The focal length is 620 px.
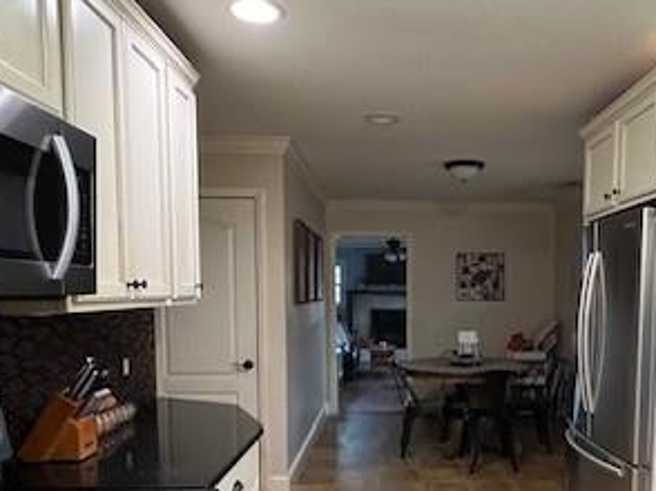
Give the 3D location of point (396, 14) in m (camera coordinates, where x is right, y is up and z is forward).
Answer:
(0.26, 0.79, 2.31)

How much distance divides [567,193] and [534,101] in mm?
3473

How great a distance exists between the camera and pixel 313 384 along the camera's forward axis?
19.4 feet

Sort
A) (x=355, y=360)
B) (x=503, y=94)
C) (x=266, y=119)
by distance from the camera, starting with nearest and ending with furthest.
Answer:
(x=503, y=94)
(x=266, y=119)
(x=355, y=360)

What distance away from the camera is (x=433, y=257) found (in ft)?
23.8

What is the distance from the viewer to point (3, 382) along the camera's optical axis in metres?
1.89

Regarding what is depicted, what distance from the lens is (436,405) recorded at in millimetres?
6738

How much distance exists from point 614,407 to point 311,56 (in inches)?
77.9

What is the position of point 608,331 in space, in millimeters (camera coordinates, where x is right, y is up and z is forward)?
(1254, -384, 2598)

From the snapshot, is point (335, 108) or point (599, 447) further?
point (335, 108)

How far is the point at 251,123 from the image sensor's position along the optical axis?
154 inches

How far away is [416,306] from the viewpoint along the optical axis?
7.26m

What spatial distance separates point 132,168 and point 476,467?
3.53m

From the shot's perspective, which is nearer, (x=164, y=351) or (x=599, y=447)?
(x=599, y=447)

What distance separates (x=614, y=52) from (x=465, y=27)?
0.66 meters

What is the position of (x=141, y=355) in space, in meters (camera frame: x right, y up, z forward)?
(-0.85, -0.54, 3.02)

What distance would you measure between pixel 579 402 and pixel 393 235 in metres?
4.49

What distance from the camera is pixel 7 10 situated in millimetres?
1544

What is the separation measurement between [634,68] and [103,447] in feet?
8.45

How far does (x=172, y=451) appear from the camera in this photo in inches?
79.4

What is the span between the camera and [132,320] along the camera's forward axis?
296 cm

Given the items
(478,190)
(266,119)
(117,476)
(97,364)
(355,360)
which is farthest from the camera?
(355,360)

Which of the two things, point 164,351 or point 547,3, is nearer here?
point 547,3
